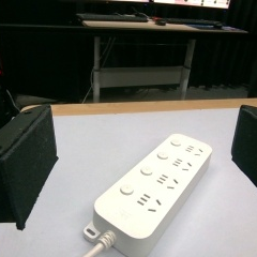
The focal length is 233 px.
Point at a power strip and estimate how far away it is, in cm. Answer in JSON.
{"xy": [152, 188], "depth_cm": 26.7}
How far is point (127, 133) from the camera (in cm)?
43.6
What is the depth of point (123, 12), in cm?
173.6
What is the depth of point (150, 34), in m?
1.15
